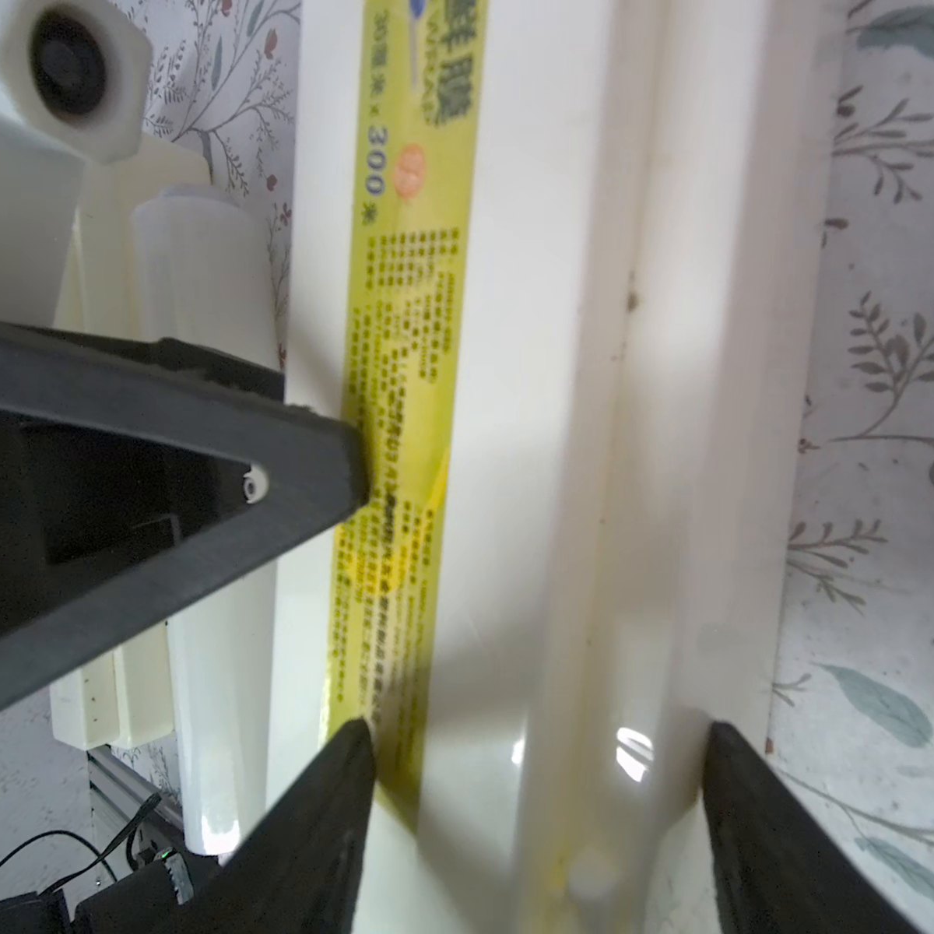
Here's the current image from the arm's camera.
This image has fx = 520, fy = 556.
the yellow-green label lateral offset relative to the gripper (centimeters; count left as positive): 2.1
end effector approach offset of the yellow-green label (centimeters): 4.9
gripper-frame up/down to the yellow-green label (centimeters; positive means down): -10.8
